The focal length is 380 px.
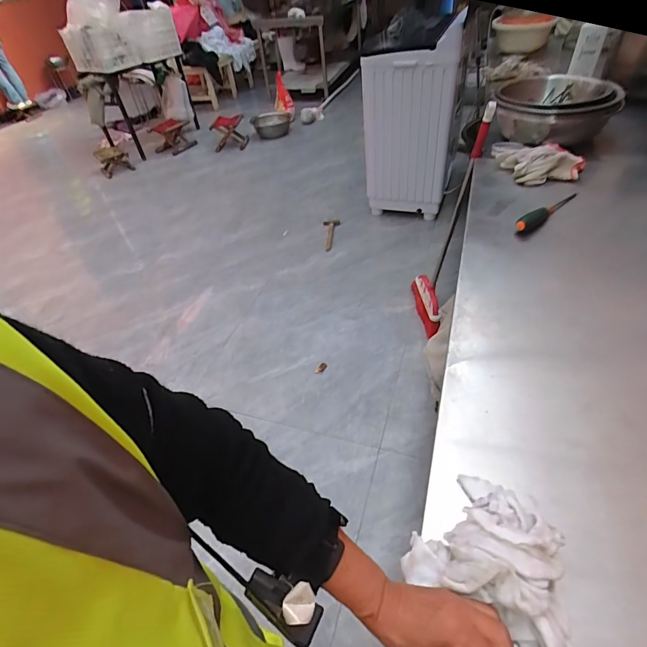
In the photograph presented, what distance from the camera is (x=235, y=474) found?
1.162ft

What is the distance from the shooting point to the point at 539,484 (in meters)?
0.455

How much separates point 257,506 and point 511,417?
0.360 meters

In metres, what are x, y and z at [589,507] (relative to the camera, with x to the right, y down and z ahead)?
(0.304, 0.209, 0.430)

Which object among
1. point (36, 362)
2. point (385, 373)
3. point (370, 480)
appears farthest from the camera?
point (385, 373)

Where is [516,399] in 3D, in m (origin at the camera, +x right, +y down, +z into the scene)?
(0.276, 0.109, 0.539)

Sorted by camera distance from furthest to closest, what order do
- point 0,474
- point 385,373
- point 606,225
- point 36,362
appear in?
1. point 385,373
2. point 606,225
3. point 36,362
4. point 0,474

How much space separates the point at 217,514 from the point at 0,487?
0.247 meters

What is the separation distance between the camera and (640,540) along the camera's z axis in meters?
0.407

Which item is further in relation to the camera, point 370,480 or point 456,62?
point 456,62

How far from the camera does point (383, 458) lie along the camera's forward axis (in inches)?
54.11

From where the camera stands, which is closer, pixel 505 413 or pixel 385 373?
pixel 505 413

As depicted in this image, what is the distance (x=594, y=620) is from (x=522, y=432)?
0.650ft

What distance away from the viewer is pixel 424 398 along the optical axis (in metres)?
1.597

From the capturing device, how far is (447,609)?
1.092 feet

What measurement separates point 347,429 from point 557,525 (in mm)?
1074

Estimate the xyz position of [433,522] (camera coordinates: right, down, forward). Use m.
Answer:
(0.127, 0.229, 0.437)

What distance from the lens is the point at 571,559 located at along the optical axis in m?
0.395

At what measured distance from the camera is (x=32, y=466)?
0.142 metres

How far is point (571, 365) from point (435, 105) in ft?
6.522

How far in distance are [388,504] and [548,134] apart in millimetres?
1239

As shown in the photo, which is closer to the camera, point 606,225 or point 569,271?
point 569,271

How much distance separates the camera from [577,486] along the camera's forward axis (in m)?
0.447
